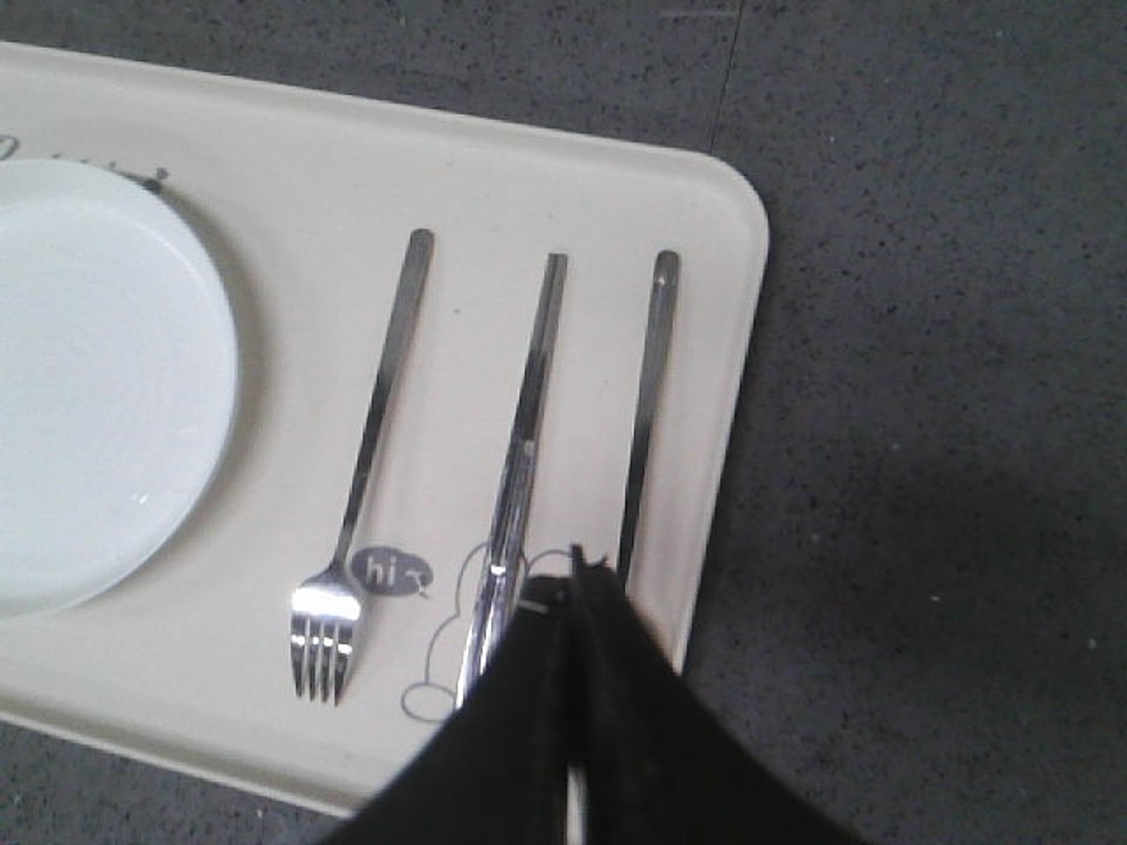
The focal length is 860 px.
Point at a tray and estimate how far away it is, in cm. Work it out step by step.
Location: (303, 189)
Edge pixels: (277, 796), (390, 104)
Size in the image = √((390 − 277)² + (796 − 104)²) = 701 px
Physical size ≈ 26.3 cm
Depth = focal length × physical size ÷ size in the image = 860 × 26.3 ÷ 701 = 32.3 cm
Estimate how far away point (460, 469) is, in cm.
32.9
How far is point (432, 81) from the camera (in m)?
0.357
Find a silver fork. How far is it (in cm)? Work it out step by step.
Location: (326, 606)
Edge pixels: (306, 692), (412, 233)
Size in the image = √((412 − 306)² + (692 − 233)²) = 471 px
Physical size ≈ 17.9 cm
Depth = focal length × physical size ÷ size in the image = 860 × 17.9 ÷ 471 = 32.7 cm
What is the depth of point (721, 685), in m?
0.308
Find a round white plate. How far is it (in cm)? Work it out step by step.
Location: (118, 360)
Edge pixels: (118, 176), (118, 580)
Size in the image = 580 − 176 = 404 px
Physical size ≈ 15.4 cm
Depth = focal length × physical size ÷ size in the image = 860 × 15.4 ÷ 404 = 32.8 cm
